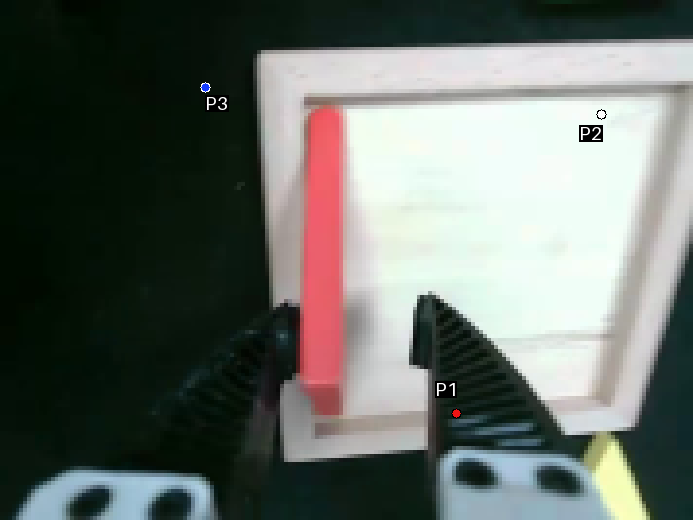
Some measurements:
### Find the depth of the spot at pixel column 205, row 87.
About 12.0 centimetres

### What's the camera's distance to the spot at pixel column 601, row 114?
About 13.2 centimetres

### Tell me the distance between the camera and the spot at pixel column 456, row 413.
About 9.1 centimetres

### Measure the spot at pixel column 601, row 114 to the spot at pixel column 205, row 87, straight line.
About 10.3 centimetres

